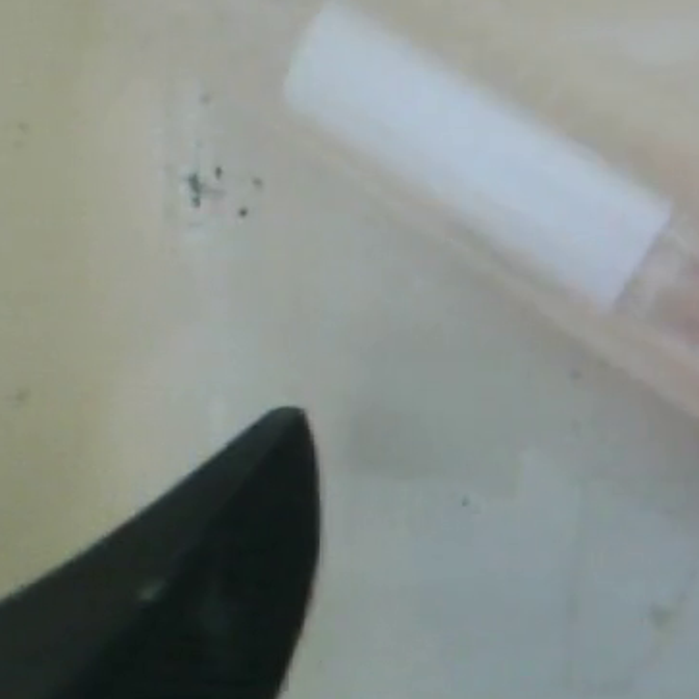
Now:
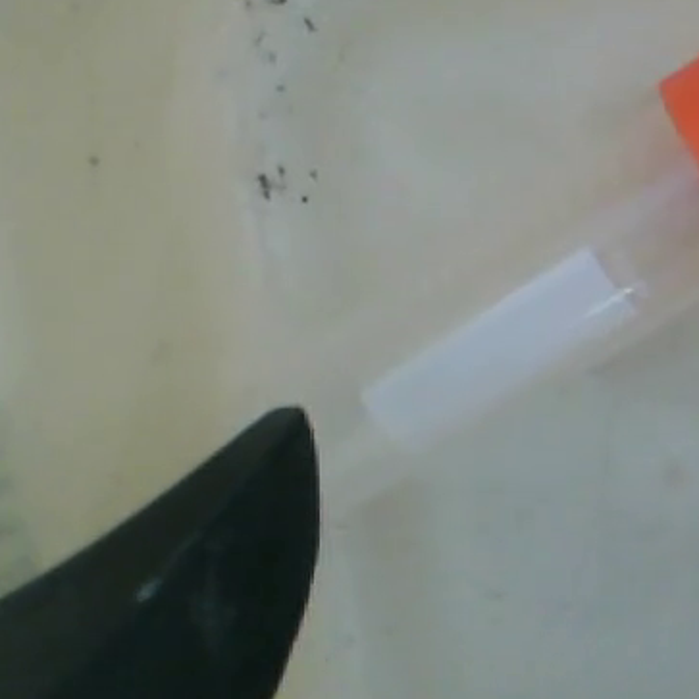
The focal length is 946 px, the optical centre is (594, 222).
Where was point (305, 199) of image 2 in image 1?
[243, 212]
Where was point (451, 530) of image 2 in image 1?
[379, 643]
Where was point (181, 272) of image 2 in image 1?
[73, 289]
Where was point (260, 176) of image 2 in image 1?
[191, 177]
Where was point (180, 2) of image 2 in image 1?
out of view
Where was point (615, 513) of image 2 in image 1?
[586, 651]
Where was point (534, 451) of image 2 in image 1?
[495, 563]
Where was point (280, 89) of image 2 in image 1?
[229, 69]
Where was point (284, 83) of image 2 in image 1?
[235, 62]
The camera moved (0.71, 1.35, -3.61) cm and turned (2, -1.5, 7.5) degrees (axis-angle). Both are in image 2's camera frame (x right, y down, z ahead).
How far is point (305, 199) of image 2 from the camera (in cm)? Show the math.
Same point in image 1: (243, 212)
Lens distortion: small
With the camera's turn undone = (243, 212) rotated by (-2, 1.5, -7.5) degrees = (274, 289)
Parallax in y = 289 − 199 = 90 px
Pixels from centre = 289 − 222 = 67 px
Depth = (focal length × move down − pixels from centre × move ahead) / parallax = (946 × 1.35 − 67 × (-3.61)) / 90 = (1277.1 − (-241.87)) / 90 = 1518.97 / 90 = 16.9 cm
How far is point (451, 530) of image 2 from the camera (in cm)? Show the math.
Same point in image 1: (379, 643)
Lens distortion: small
With the camera's turn undone = (379, 643) rotated by (-2, 1.5, -7.5) degrees = (461, 704)
Parallax in y = 704 − 530 = 174 px
Pixels from centre = 704 − 222 = 482 px
Depth = (focal length × move down − pixels from centre × move ahead) / parallax = (946 × 1.35 − 482 × (-3.61)) / 174 = (1277.1 − (-1740.02)) / 174 = 3017.12 / 174 = 17.3 cm
